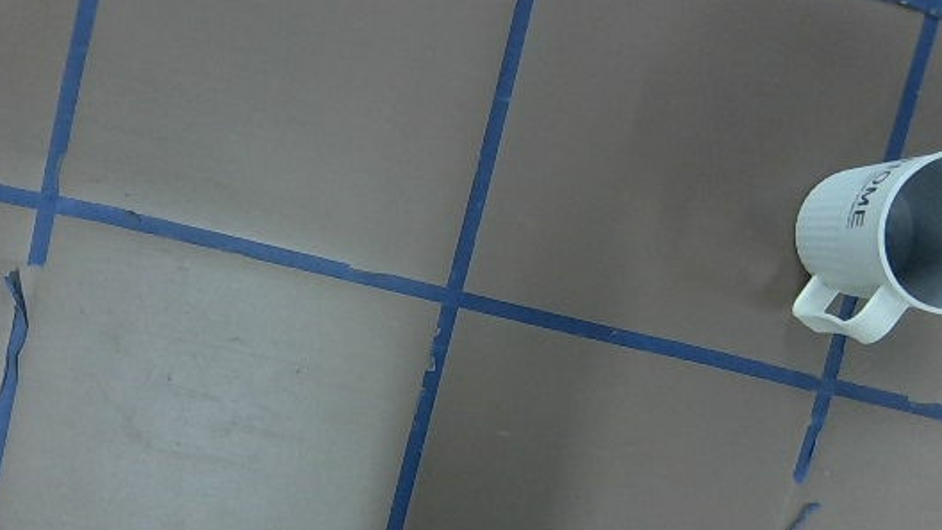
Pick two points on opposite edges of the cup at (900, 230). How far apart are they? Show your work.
Actual span ≈ 7.8 cm
Edges: (900, 161), (900, 316)
Apparent span = 316 - 161 = 155 px
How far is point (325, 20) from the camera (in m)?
0.48
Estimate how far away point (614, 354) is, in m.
0.50
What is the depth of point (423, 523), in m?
0.51
